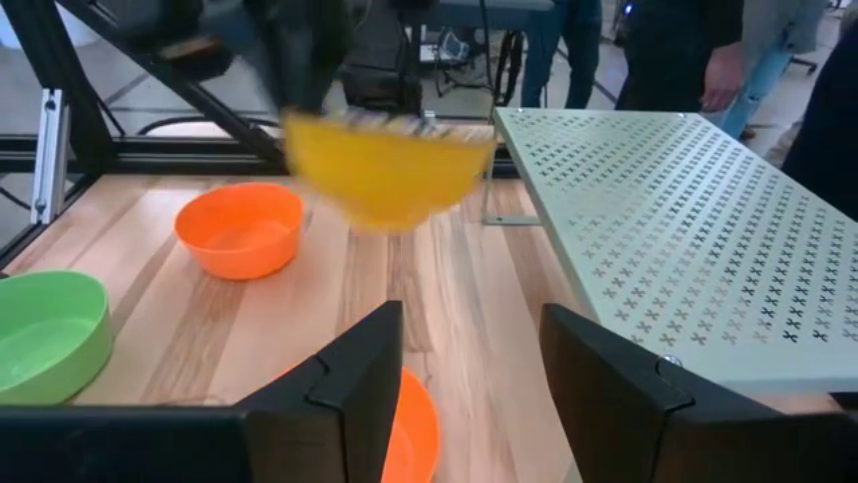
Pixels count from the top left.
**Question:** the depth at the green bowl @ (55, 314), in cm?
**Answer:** 35.5 centimetres.

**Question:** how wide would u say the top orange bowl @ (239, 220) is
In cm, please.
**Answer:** 11.4 centimetres.

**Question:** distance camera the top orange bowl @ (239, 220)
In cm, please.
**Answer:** 46.6 centimetres.

